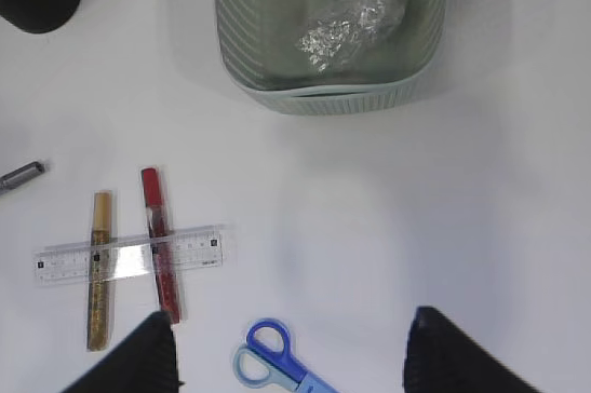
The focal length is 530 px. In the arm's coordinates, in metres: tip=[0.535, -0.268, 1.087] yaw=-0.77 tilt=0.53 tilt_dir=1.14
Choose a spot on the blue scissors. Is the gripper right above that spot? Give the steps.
Blue scissors: at (289, 374)
Spot straight below the gripper: (353, 270)
Offset right in the image ≈ -0.050 m
Offset up in the image ≈ -0.079 m
Image right, in the arm's axes = (cos(yaw), sin(yaw)) = (cos(-0.77), sin(-0.77)) = (0.718, -0.696)
Image up, in the arm's axes = (-sin(yaw), cos(yaw)) = (0.696, 0.718)
Move = offset right × image right + offset up × image up = -0.050 × (0.718, -0.696) + (-0.079) × (0.696, 0.718) = (-0.091, -0.022) m
Goal = tip + move = (0.535, -0.268) + (-0.091, -0.022) = (0.444, -0.290) m
Distance to move = √((-0.091)² + (-0.022)²) = 0.094 m
Lined up (within 0.02 m)? 0.094 ≥ 0.02, so no
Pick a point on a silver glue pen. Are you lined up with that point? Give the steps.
Silver glue pen: at (13, 179)
Spot straight below the gripper: (353, 270)
Offset right in the image ≈ -0.294 m
Offset up in the image ≈ 0.079 m
Image right, in the arm's axes = (cos(yaw), sin(yaw)) = (cos(-0.77), sin(-0.77)) = (0.718, -0.696)
Image up, in the arm's axes = (-sin(yaw), cos(yaw)) = (0.696, 0.718)
Move = offset right × image right + offset up × image up = -0.294 × (0.718, -0.696) + 0.079 × (0.696, 0.718) = (-0.156, 0.261) m
Goal = tip + move = (0.535, -0.268) + (-0.156, 0.261) = (0.379, -0.007) m
Distance to move = √((-0.156)² + 0.261²) = 0.304 m
Lined up (within 0.02 m)? 0.304 ≥ 0.02, so no
